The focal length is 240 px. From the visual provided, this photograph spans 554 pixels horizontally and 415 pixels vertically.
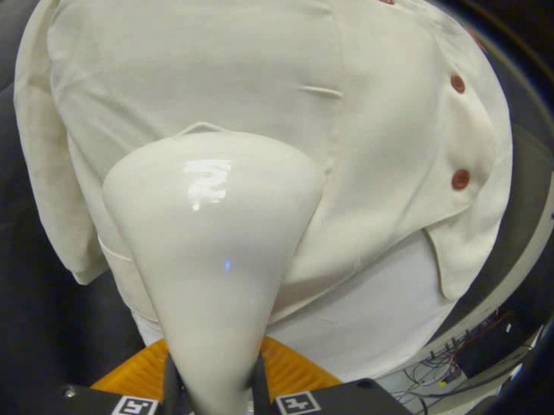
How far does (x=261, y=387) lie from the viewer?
0.233 feet

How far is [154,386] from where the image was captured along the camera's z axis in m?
0.063

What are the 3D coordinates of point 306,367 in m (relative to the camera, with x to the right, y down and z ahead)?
(0.019, 0.082, 0.087)

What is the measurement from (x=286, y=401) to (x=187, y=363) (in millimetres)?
52

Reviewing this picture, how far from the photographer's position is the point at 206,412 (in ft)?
0.239

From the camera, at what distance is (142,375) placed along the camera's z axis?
6.8cm

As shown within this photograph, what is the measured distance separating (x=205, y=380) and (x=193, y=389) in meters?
0.011

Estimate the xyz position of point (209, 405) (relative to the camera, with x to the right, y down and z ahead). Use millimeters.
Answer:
(-24, 108, 74)

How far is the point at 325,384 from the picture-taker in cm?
7.3

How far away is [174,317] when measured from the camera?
0.089 meters

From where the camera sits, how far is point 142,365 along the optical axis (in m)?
0.076

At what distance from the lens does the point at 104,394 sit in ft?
0.136
